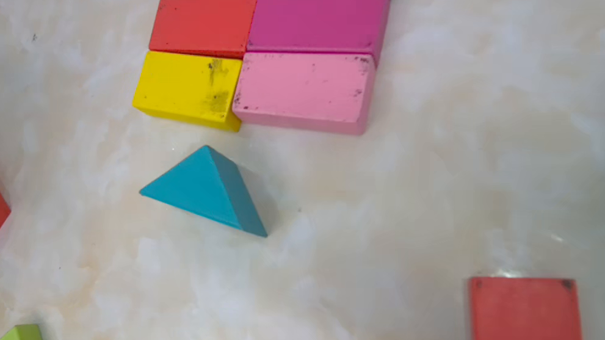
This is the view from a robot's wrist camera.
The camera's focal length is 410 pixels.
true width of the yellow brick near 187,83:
1.3 inches
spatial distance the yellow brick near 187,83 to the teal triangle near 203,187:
2.4 inches
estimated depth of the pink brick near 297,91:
7.1 inches
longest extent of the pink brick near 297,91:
2.4 inches
